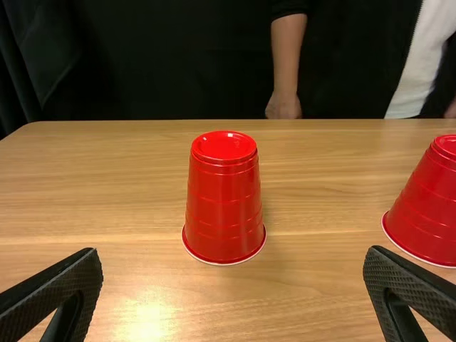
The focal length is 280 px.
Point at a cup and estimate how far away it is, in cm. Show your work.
Pixel: (224, 231)
Opposite edges: (224, 131), (224, 264)
Span in the image = 264 − 131 = 133 px
Physical span ≈ 13.3 cm
Distance from the camera = focal length × physical span ÷ span in the image = 280 × 13.3 ÷ 133 = 28.0 cm
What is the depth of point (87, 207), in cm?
34.9
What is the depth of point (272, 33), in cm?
59.3
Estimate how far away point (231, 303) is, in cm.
24.2
